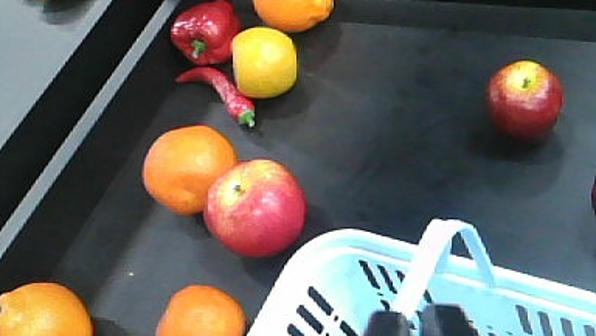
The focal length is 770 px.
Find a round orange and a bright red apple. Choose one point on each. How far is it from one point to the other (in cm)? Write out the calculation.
Round orange: pixel (187, 168), depth ~ 78.3 cm
Bright red apple: pixel (256, 209), depth ~ 72.2 cm
Gap in the image plane ~ 9.0 cm
Depth gap = 78.3 - 72.2 = 6.1 cm
Total distance = sqrt(gap in the image plane**2 + depth gap**2) = sqrt(9.0**2 + 6.1**2) = 10.9 cm
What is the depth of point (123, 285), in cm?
82.1
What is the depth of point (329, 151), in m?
0.846
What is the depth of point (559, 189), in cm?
73.8
